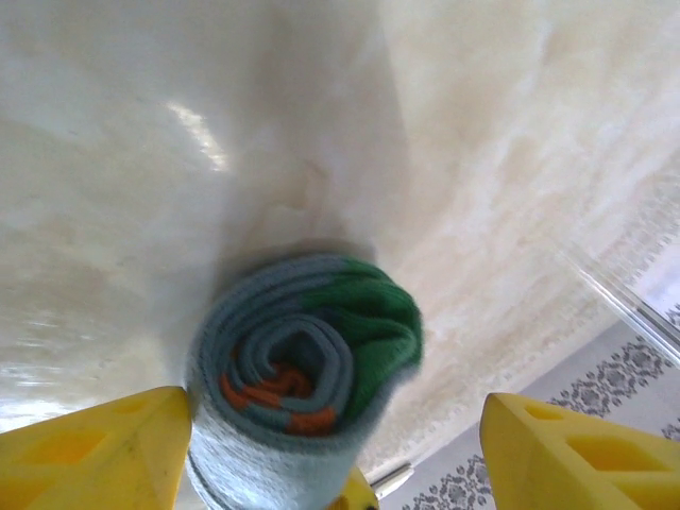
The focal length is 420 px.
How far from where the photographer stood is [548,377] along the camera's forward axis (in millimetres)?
777

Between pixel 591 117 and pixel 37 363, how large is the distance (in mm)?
188

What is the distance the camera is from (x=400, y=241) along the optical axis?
0.143 m

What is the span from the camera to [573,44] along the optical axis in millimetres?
115

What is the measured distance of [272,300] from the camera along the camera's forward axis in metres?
0.112

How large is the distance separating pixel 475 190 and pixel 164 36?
111 millimetres

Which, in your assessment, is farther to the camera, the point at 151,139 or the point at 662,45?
the point at 662,45

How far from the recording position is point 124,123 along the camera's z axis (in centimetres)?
6.9

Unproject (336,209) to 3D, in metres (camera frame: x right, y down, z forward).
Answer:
(0.001, -0.013, 0.113)

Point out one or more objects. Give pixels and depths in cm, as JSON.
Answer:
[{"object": "blue-grey sock", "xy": [303, 362], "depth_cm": 11.2}]

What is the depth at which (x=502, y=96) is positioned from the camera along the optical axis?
11.5 cm

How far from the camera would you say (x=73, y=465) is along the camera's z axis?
60 millimetres

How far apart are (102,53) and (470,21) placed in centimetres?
7.4

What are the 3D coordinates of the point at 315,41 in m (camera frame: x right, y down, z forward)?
(-0.003, -0.039, 0.076)

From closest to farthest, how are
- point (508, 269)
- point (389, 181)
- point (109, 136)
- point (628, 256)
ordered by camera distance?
point (109, 136)
point (389, 181)
point (508, 269)
point (628, 256)

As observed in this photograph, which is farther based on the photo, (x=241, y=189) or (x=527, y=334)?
(x=527, y=334)

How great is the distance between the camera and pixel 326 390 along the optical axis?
4.06 inches

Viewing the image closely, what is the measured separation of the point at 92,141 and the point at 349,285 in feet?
0.237
